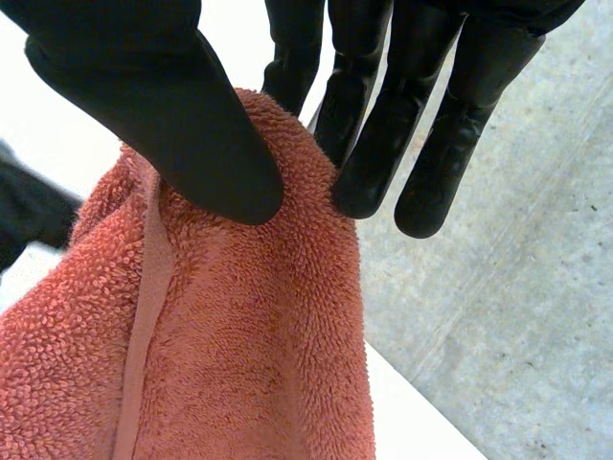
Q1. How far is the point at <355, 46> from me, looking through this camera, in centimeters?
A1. 13.5

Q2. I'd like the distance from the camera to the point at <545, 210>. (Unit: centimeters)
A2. 62.1

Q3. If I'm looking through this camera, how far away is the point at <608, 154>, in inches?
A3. 22.8

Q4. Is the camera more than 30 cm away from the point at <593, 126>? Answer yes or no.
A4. Yes.

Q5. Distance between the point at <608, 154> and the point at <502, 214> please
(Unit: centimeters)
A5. 17.3

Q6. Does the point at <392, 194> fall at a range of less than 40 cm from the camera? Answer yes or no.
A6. No.

